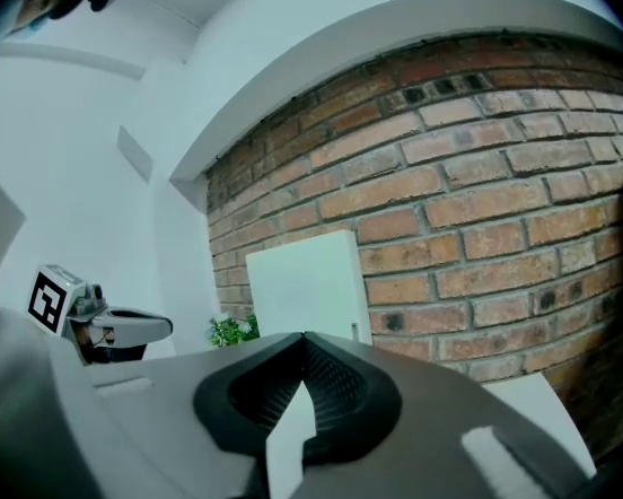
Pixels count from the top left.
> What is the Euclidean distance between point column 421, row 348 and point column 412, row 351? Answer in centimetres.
Roughly 1.8 centimetres.
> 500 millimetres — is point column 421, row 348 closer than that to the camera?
Yes.
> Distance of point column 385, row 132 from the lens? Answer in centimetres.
Roughly 27.2 centimetres.
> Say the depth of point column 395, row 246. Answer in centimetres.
Roughly 27.9 centimetres.
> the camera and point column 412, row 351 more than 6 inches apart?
Yes.
